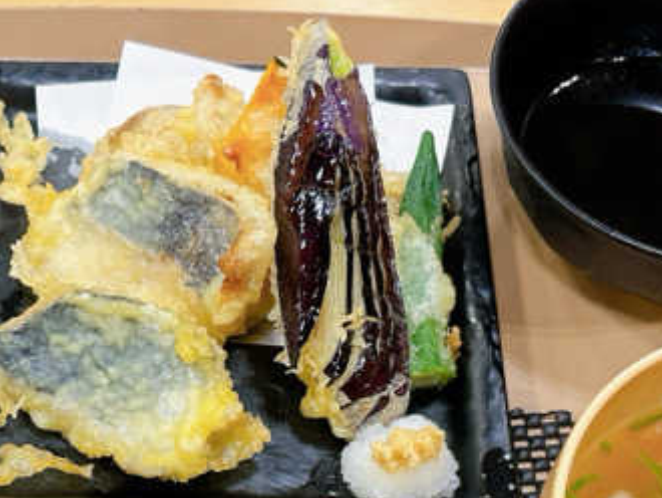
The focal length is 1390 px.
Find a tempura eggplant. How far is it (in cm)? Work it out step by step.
Pixel: (336, 245)
Endpoints: (311, 21), (356, 430)
Apparent size = √((356 − 311)² + (430 − 21)²) = 411 px
True size ≈ 13.2 cm
Distance = focal length × true size ÷ apparent size = 1390 × 13.2 ÷ 411 = 44.6 cm
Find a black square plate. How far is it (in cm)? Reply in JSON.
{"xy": [253, 368], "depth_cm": 46.9}
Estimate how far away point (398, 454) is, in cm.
42.8
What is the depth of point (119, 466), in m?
0.444
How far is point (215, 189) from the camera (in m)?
0.467
